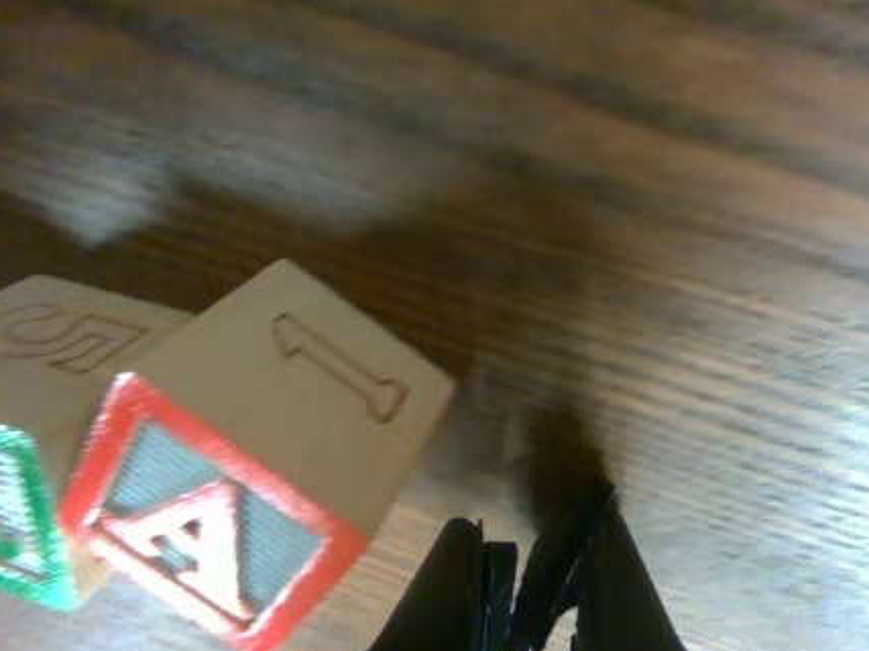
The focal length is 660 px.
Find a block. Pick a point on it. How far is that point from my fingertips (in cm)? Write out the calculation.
Where the fingertips would meet: pixel (489, 556), depth ≈ 9.5 cm
Block: pixel (267, 420), depth ≈ 7.1 cm
Ahead = object depth − fingertip depth = 7.1 − 9.5 = -2.4 cm
Right of the fingertips ≈ -2.4 cm
Down from the fingertips ≈ -2.3 cm
Straight-line distance = √(ahead² + right² + down²) = √((-2.4)² + (-2.4)² + (-2.3)²) = 4.1 cm
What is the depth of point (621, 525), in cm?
8.4
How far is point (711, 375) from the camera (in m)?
0.083
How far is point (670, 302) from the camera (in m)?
0.080
